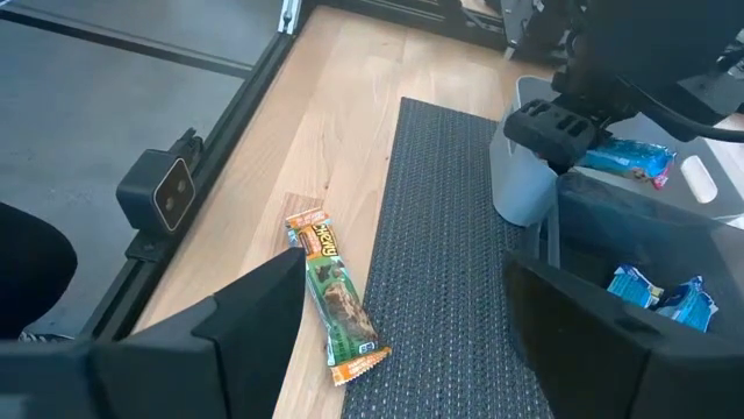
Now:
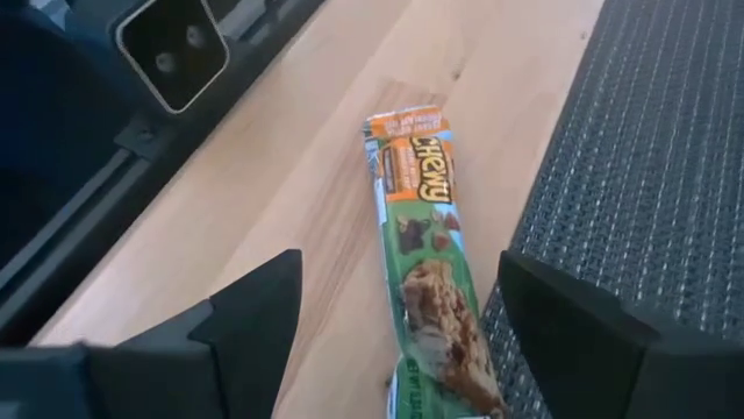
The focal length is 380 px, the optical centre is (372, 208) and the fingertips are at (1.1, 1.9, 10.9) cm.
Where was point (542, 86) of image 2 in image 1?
[370, 187]
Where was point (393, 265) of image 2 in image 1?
[317, 288]
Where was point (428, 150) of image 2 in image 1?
[321, 231]
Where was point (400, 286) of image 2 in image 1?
[323, 296]
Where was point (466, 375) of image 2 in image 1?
[359, 327]
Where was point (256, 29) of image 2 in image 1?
[198, 171]
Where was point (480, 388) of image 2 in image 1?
[366, 330]
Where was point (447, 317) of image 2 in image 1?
[347, 305]
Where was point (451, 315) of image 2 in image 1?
[348, 304]
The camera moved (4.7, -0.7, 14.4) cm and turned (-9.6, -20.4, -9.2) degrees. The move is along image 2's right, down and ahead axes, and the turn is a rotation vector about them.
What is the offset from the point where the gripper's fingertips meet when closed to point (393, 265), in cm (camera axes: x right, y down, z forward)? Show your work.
In image 1: (317, 288)
Lens distortion: small
Corrected for the turn = (317, 288) rotated by (9.6, 20.4, 9.2) degrees = (446, 224)
Parallax in x = 446 - 393 = 53 px
Pixels from centre = 446 - 372 = 74 px
Depth = (focal length * move right - pixels from centre * move ahead) / parallax = (380 * 4.7 - 74 * 14.4) / 53 = (1786 - 1065.6) / 53 = 720.4 / 53 = 13.6 cm
Right of the camera = (x - centre x) * depth / focal length = (393 - 372) * 13.6 / 380 = 0.8 cm
Down from the camera = (y - centre y) * depth / focal length = (265 - 208) * 13.6 / 380 = 2.0 cm
Offset = (right, down, depth) - fingertips = (0.8, 2.0, 13.6) - (1.1, 1.9, 10.9) = (-0.3, 0.1, 2.7) cm
Would the fingertips close on that exact spot? no
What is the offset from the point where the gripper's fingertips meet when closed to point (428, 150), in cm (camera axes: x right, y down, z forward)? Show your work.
In image 1: (321, 231)
Lens distortion: small
Corrected for the turn = (321, 231) rotated by (9.6, 20.4, 9.2) degrees = (460, 169)
Parallax in x = 460 - 428 = 32 px
Pixels from centre = 460 - 372 = 88 px
Depth = (focal length * move right - pixels from centre * move ahead) / parallax = (380 * 4.7 - 88 * 14.4) / 32 = (1786 - 1267.2) / 32 = 518.8 / 32 = 16.2 cm
Right of the camera = (x - centre x) * depth / focal length = (428 - 372) * 16.2 / 380 = 2.4 cm
Down from the camera = (y - centre y) * depth / focal length = (150 - 208) * 16.2 / 380 = -2.5 cm
Offset = (right, down, depth) - fingertips = (2.4, -2.5, 16.2) - (1.1, 1.9, 10.9) = (1.3, -4.4, 5.3) cm
Would the fingertips close on that exact spot? no
